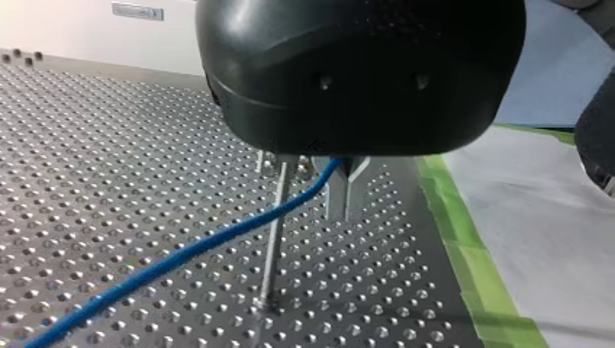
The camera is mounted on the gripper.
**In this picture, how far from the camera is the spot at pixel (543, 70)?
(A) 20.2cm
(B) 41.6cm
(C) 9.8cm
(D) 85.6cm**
D

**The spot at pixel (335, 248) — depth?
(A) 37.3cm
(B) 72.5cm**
A

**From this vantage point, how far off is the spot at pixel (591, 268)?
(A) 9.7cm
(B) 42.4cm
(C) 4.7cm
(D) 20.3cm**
B

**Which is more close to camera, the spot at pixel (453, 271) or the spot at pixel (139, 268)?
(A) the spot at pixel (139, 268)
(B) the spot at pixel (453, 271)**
A

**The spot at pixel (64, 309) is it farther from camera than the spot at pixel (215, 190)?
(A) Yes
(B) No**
B

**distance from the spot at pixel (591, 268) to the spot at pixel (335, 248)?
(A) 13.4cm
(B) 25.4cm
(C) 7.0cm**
B

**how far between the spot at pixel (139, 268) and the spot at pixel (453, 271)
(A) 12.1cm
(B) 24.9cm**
B

